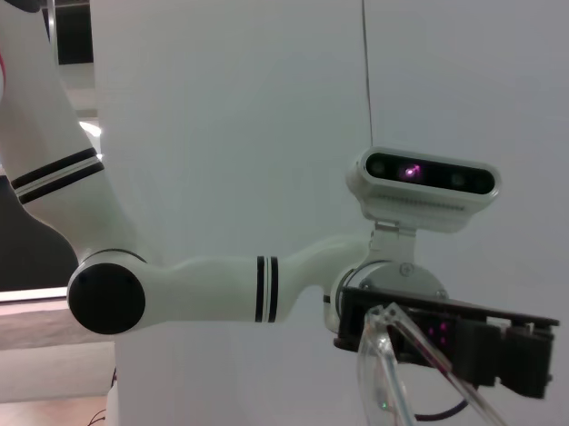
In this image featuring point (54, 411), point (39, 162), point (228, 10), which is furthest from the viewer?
point (54, 411)

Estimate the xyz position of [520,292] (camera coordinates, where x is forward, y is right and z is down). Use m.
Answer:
(0.800, 0.341, 0.115)

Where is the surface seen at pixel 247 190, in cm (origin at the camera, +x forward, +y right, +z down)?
(78.6, -5.3, -3.3)

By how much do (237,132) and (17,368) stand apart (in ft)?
9.717

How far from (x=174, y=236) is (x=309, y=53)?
0.322 meters

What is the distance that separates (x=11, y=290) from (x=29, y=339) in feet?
1.332

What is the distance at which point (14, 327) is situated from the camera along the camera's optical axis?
3.652 m

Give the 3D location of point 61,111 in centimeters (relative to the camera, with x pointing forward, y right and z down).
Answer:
(43.0, -17.2, -7.9)

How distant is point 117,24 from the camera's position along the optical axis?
2.543ft

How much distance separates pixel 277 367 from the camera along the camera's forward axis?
0.804 meters

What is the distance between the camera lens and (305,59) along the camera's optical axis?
782mm

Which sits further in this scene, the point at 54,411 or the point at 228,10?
the point at 54,411

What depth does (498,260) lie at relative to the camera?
800 mm

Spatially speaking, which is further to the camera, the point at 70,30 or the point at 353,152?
the point at 70,30

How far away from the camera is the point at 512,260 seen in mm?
800

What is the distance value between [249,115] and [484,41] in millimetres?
352

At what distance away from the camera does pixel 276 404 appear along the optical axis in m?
0.806

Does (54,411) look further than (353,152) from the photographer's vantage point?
Yes

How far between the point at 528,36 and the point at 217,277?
600 mm

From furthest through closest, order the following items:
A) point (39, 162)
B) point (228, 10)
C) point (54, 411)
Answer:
point (54, 411) → point (228, 10) → point (39, 162)

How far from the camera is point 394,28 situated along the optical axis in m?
0.784

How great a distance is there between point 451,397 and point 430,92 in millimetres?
443

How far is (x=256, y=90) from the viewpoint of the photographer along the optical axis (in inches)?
30.77
